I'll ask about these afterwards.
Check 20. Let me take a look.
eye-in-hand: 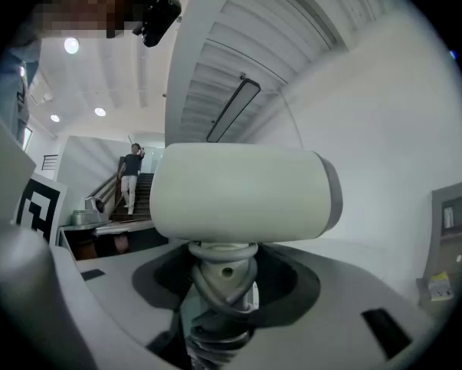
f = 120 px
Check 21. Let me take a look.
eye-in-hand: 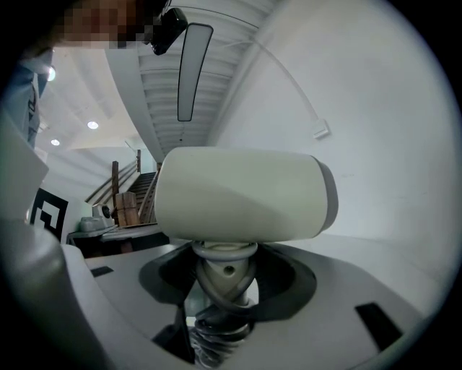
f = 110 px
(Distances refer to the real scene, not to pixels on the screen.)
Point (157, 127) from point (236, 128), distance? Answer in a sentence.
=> The segment joining point (157, 127) and point (236, 128) has a length of 156 centimetres.
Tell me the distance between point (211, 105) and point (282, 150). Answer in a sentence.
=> Measured in 3D, the distance from point (211, 105) to point (282, 150) is 149 centimetres.
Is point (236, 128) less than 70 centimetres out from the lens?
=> no
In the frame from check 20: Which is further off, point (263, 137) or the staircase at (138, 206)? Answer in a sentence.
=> Depth comparison of point (263, 137) and the staircase at (138, 206): the farther is the staircase at (138, 206).
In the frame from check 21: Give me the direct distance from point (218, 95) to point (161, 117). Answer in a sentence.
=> Measured in 3D, the distance from point (218, 95) to point (161, 117) is 99 centimetres.
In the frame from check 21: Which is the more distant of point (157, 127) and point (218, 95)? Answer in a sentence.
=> Between point (157, 127) and point (218, 95), the greater distance from the camera belongs to point (157, 127).
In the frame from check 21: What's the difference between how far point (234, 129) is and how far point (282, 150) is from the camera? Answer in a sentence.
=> The camera's distance to point (234, 129) is greater than its distance to point (282, 150) by 57 centimetres.
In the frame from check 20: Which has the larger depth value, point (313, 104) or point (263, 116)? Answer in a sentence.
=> Given point (313, 104) and point (263, 116), the farther one from the lens is point (263, 116).
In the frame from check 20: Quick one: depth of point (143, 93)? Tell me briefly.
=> The range from the camera to point (143, 93) is 247 centimetres.
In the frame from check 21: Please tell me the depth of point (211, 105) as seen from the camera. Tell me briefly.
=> Point (211, 105) appears at a camera distance of 153 centimetres.
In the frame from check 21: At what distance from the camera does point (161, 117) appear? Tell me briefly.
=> Looking through the camera, point (161, 117) is about 148 centimetres away.
